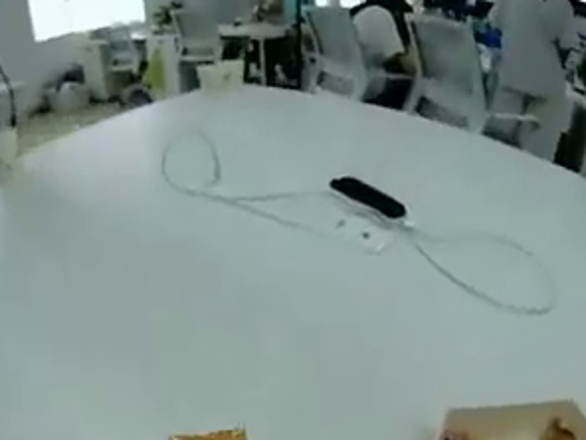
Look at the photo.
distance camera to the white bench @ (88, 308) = 35.7 cm
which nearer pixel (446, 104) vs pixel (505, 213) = pixel (505, 213)
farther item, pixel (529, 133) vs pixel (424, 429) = pixel (529, 133)
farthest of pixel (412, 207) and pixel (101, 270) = pixel (412, 207)
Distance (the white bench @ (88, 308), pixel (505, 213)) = 56.0 cm
